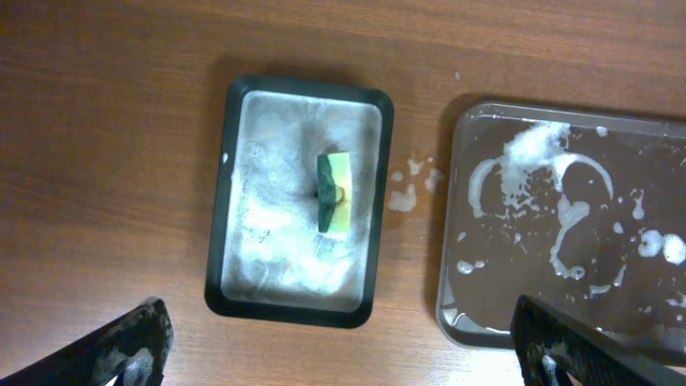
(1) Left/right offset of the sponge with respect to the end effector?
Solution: Left 0.9 cm.
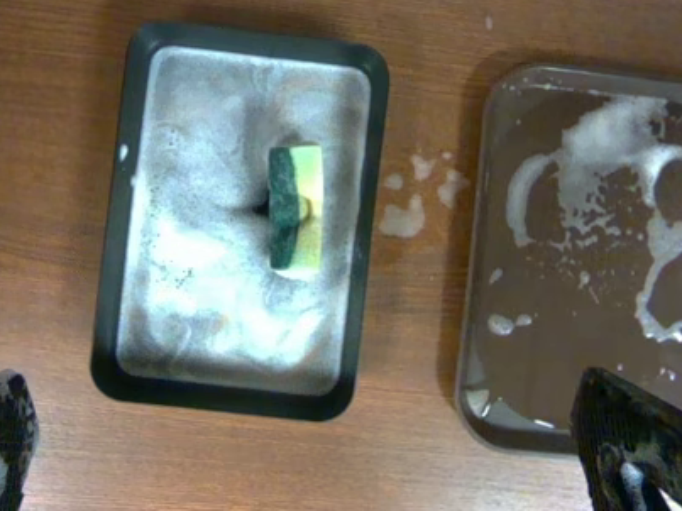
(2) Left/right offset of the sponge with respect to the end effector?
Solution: Left 0.7 cm.
